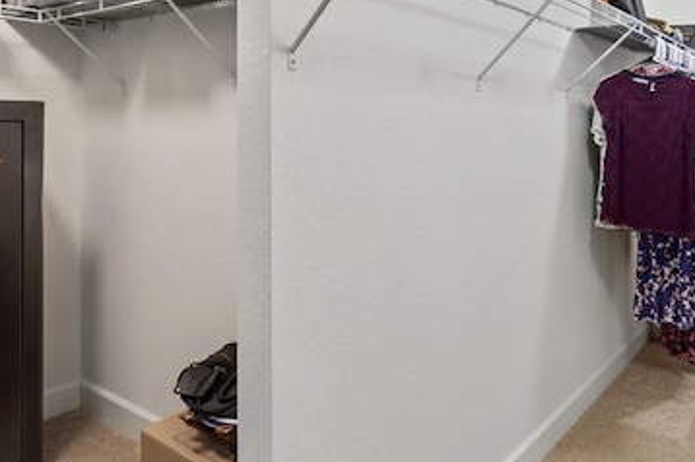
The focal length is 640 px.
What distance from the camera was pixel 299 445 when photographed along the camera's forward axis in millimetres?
1494

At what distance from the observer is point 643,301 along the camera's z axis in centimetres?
292

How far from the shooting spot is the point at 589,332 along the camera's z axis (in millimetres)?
2898

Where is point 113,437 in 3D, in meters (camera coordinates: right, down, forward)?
(-0.96, 0.85, 2.85)

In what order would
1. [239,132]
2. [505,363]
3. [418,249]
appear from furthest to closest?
[505,363], [418,249], [239,132]

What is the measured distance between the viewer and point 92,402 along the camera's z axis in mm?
3084

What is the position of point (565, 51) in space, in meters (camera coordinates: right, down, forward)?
(0.91, -0.75, 2.55)

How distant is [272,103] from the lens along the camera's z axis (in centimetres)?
136

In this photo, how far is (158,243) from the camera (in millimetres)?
2690

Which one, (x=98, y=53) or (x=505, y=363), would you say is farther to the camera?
(x=98, y=53)

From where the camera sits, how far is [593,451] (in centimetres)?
254

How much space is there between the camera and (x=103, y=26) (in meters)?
2.84

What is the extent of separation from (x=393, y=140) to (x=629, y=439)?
1802 millimetres

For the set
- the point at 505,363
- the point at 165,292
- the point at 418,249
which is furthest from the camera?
the point at 165,292

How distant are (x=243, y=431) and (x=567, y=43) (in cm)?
199

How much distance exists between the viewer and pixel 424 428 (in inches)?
73.1

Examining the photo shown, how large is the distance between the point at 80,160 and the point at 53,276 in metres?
0.53

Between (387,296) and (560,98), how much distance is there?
1.35 metres

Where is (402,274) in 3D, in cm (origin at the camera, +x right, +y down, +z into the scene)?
(15, 12, 173)

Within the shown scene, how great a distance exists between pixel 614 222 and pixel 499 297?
3.01ft

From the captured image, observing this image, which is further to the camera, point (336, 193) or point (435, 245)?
point (435, 245)

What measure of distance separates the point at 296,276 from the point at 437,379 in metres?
0.68

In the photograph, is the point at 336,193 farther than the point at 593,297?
No
